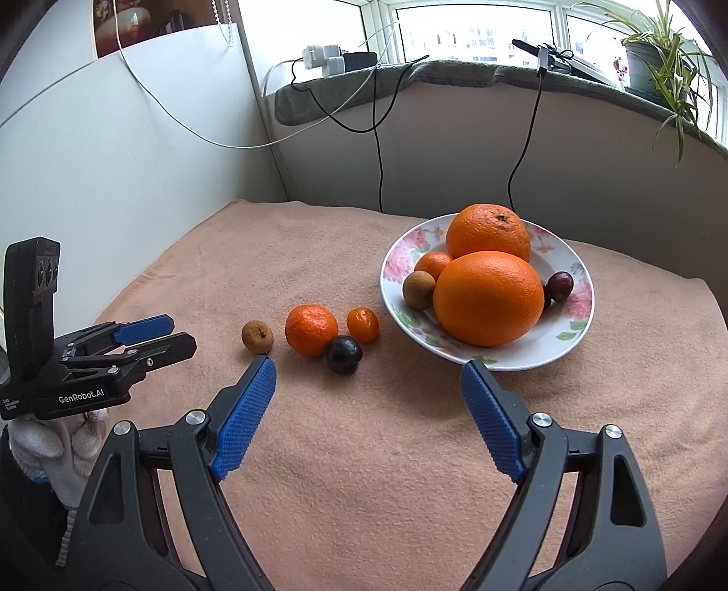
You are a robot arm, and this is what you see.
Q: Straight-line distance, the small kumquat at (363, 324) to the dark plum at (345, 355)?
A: 3.1 cm.
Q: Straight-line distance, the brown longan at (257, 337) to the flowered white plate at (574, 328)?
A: 23.7 cm.
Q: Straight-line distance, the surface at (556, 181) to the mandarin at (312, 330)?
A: 39.6 cm.
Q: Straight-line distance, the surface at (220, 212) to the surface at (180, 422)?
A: 49.3 cm.
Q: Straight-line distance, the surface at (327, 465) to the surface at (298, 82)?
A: 58.8 cm.
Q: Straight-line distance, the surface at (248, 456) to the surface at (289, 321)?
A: 10.4 cm.
